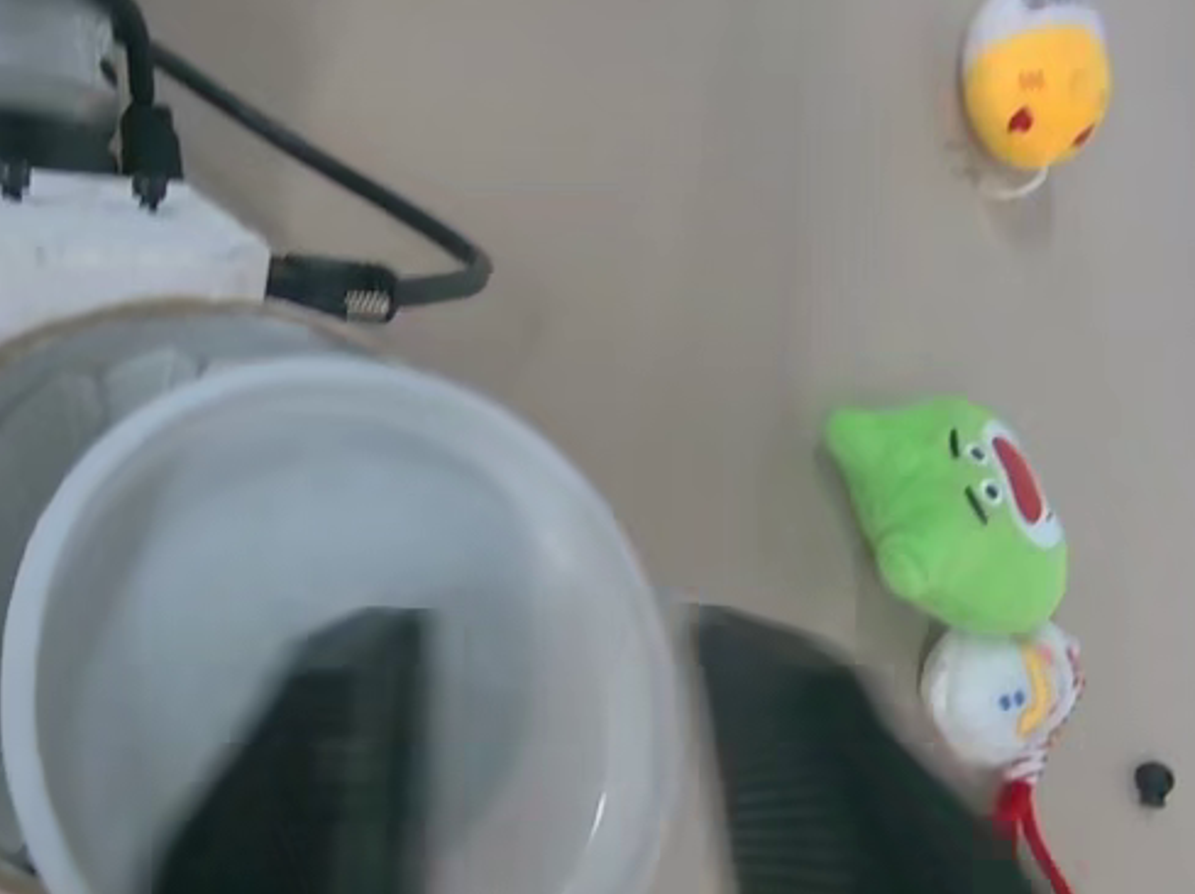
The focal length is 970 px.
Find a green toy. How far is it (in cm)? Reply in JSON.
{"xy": [956, 516], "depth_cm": 34.5}
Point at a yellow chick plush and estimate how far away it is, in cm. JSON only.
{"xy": [1037, 59], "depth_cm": 44.0}
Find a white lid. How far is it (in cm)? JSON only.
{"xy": [287, 497], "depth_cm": 9.8}
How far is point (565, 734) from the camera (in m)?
0.10
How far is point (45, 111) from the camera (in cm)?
19.0
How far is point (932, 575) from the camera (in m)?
0.35
